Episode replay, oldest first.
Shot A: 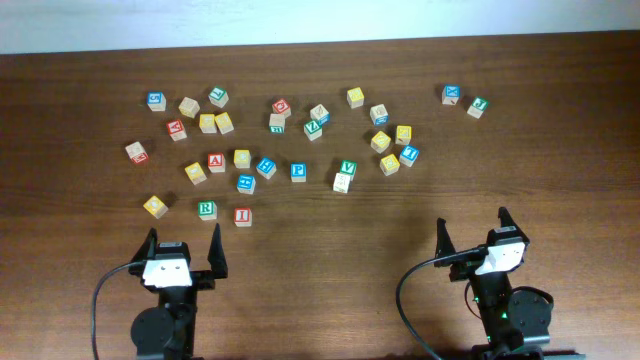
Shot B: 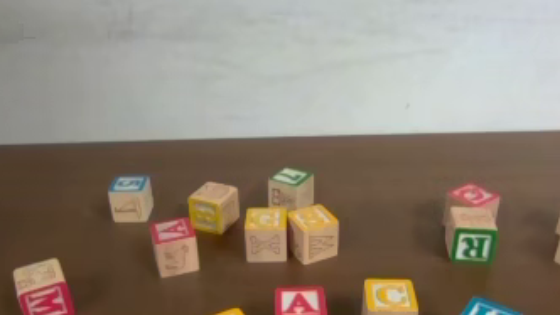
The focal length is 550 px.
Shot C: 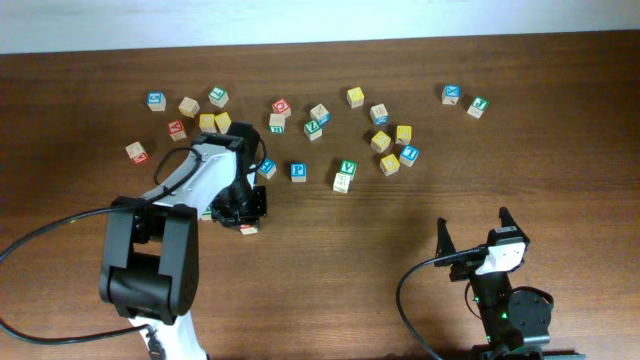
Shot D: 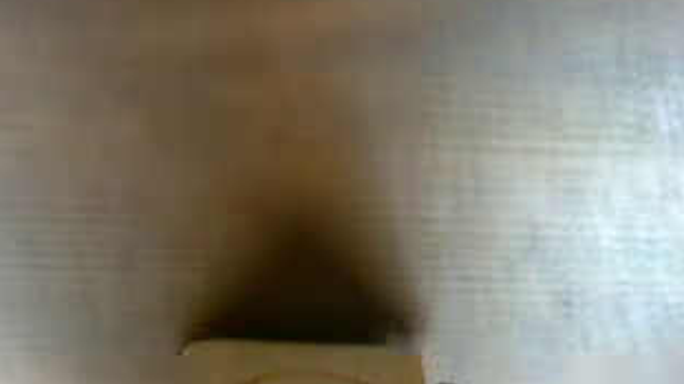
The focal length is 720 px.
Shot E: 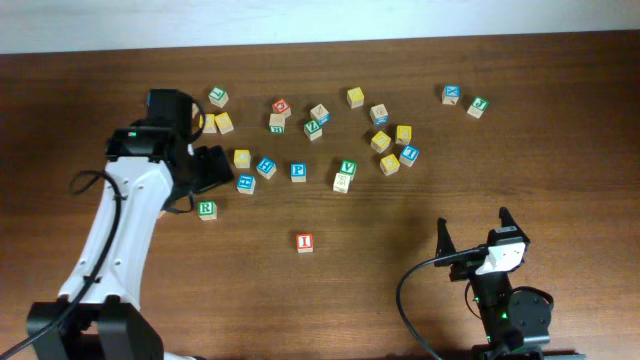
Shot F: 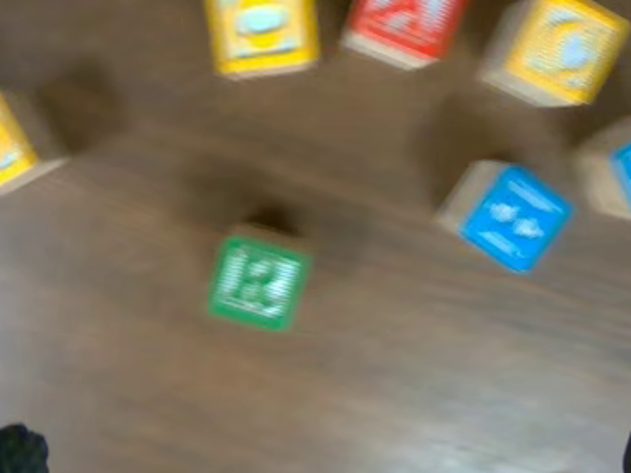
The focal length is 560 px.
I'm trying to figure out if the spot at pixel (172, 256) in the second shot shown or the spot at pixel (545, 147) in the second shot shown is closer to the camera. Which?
The closer one is the spot at pixel (172, 256) in the second shot shown.
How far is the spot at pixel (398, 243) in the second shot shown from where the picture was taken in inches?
17.0 inches.
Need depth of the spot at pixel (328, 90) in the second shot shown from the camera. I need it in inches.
Close to 24.0 inches.
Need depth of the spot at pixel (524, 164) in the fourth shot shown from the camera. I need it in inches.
Around 3.3 inches.
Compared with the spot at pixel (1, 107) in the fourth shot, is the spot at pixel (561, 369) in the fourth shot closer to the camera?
No.
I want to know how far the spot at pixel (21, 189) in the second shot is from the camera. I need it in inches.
Around 21.0 inches.
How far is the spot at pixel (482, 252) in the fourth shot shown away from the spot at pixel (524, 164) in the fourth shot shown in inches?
0.5 inches
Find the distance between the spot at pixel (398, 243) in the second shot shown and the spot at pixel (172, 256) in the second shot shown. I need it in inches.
Approximately 6.9 inches.
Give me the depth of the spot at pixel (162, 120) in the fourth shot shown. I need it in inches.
3.0 inches or so.
